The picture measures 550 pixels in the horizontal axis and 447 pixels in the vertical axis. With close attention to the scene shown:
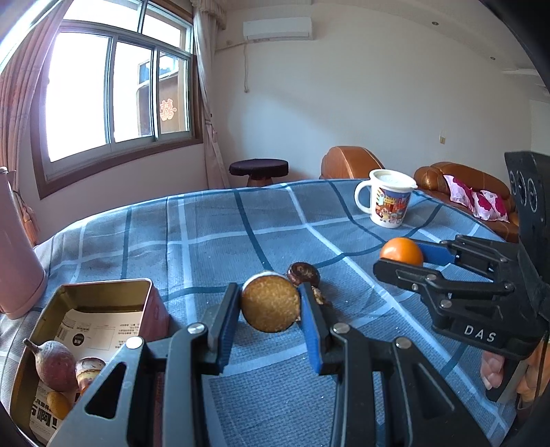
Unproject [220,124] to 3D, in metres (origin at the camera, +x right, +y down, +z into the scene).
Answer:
(-0.581, -1.341, 2.252)

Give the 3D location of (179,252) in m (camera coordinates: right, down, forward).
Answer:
(-0.128, 0.024, 0.280)

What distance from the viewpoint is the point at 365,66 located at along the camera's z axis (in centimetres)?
162.4

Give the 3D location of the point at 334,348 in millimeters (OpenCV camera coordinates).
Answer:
(26, 44, 71)

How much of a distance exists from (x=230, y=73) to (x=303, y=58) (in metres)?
0.875

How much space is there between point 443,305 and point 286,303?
0.088 meters

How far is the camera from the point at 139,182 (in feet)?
4.180

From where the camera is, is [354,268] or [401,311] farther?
[354,268]

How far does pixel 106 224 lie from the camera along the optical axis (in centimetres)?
29.7

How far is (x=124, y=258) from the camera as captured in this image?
0.266m

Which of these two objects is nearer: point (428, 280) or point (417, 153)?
point (428, 280)

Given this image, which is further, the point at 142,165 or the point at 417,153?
the point at 417,153

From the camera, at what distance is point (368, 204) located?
424mm

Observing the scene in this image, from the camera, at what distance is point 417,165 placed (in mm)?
2040

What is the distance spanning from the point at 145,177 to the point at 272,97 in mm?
1635

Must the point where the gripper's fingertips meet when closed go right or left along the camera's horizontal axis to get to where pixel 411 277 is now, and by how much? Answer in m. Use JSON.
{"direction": "right", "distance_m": 0.094}

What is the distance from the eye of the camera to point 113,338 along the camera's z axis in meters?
0.156

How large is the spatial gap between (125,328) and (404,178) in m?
0.511

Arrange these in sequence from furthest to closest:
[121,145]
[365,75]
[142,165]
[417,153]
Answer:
[417,153]
[365,75]
[142,165]
[121,145]

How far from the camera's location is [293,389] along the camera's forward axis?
130 millimetres

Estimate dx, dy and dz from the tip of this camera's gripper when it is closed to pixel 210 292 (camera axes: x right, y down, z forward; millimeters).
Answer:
(-66, 30, 97)

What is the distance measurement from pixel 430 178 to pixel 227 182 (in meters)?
2.382

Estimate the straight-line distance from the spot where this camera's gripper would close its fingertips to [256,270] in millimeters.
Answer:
140

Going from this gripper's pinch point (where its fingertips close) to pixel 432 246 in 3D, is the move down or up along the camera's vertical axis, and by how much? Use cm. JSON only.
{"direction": "up", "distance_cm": 2.6}

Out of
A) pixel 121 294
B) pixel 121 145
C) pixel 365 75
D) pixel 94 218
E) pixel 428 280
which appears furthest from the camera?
pixel 365 75

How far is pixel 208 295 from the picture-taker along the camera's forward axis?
223mm

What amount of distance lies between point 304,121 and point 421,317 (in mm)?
2388
